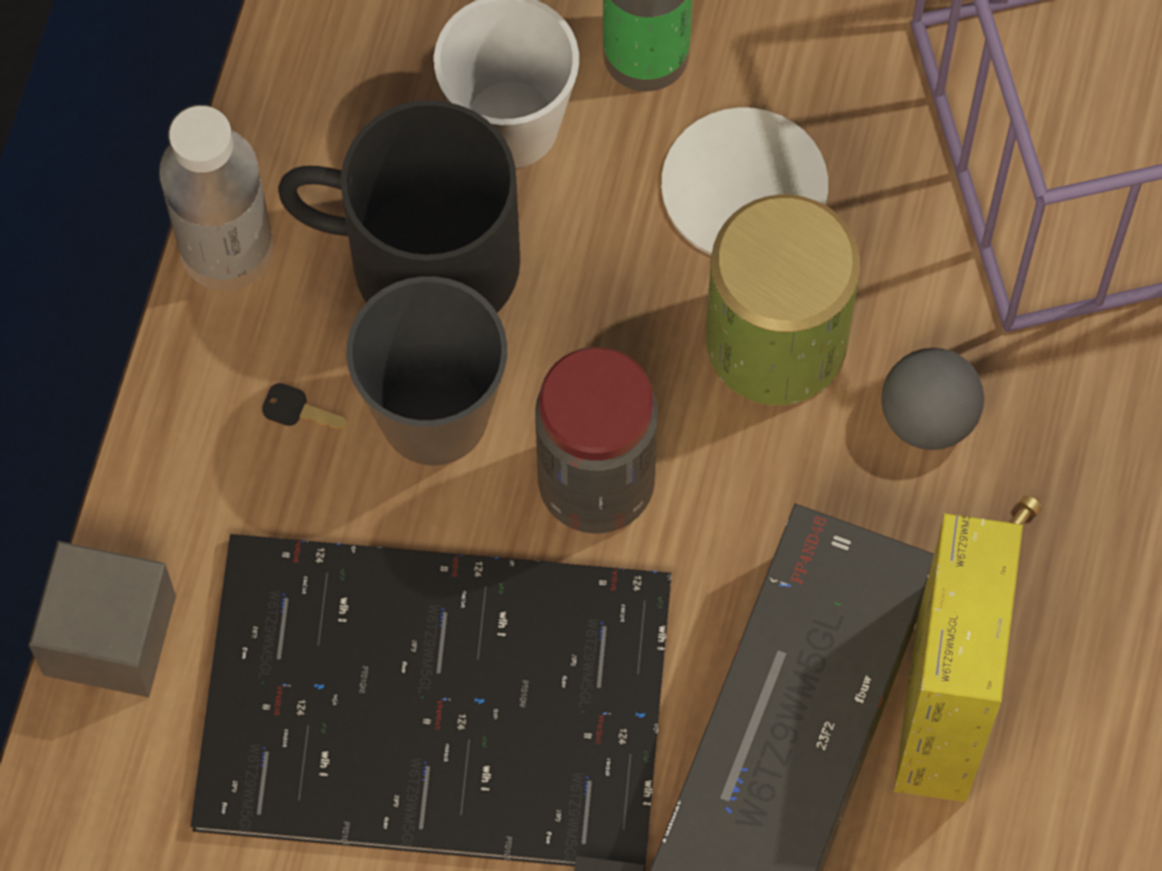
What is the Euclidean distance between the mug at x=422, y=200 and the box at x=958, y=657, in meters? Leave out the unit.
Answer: 0.44
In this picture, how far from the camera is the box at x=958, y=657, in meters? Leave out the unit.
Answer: 1.73
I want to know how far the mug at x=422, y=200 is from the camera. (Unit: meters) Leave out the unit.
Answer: 2.00
